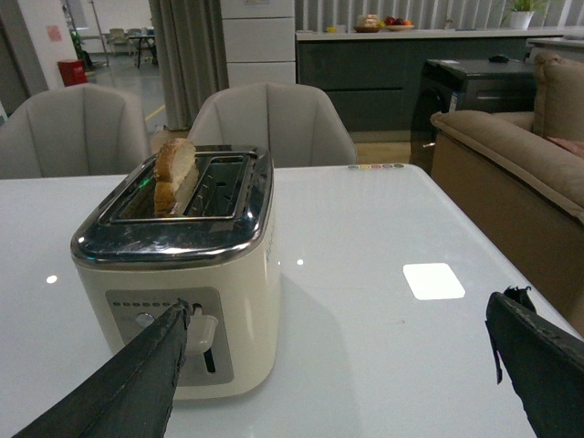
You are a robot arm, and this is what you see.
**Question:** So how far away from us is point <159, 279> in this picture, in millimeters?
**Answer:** Roughly 254 mm from the viewpoint.

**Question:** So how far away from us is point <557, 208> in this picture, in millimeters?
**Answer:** Roughly 1002 mm from the viewpoint.

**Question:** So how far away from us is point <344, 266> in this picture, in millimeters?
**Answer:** Roughly 546 mm from the viewpoint.

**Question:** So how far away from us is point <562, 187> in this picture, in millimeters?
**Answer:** Roughly 993 mm from the viewpoint.

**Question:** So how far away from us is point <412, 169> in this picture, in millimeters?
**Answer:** Roughly 859 mm from the viewpoint.

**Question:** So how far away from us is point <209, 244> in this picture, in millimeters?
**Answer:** Roughly 259 mm from the viewpoint.

